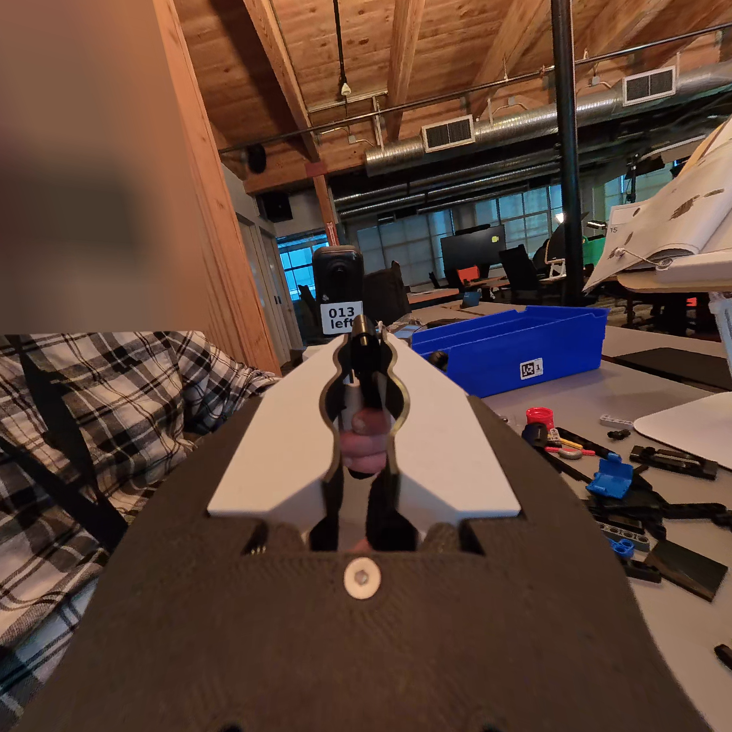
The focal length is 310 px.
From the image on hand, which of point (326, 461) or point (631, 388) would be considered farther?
point (631, 388)

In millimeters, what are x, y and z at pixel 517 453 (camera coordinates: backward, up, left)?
(-76, -22, -38)

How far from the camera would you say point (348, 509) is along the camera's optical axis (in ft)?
1.062

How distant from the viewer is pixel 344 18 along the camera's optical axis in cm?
292.4

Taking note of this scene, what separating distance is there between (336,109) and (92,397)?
17.673ft

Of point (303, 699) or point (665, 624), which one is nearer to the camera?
point (303, 699)

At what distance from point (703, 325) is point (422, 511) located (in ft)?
9.206

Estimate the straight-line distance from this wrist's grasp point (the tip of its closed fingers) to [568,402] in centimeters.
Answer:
41.9

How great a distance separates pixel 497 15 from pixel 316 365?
5.048 m

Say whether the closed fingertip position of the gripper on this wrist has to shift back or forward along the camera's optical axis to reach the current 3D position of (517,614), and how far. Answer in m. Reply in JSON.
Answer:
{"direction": "back", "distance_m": 0.107}

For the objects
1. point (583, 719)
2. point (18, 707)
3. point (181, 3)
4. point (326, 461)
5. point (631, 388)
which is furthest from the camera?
point (181, 3)

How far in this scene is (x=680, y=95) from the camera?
13.842 feet

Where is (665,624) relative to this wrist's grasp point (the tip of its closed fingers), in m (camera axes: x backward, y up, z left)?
(-0.022, -0.162, -0.170)

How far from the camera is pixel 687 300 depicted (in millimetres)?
2110

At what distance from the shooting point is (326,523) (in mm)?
300

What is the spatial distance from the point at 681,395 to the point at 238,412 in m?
0.543

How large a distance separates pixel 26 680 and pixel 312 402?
26.4cm

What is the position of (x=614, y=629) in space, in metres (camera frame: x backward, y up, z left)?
(-0.047, -0.041, -0.038)

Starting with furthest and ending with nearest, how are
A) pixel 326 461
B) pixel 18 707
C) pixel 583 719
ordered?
pixel 18 707 → pixel 326 461 → pixel 583 719

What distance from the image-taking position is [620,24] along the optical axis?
11.024 ft

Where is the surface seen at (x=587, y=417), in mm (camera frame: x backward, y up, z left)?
(-395, -66, -285)

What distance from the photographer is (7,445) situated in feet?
0.635

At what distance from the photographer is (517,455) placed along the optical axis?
7.6 cm

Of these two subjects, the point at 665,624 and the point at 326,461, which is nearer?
the point at 326,461

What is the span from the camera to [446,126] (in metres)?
4.151

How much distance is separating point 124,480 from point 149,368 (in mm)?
118

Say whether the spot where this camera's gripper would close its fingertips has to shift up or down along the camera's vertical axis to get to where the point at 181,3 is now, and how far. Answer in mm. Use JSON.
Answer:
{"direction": "up", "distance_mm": 2887}
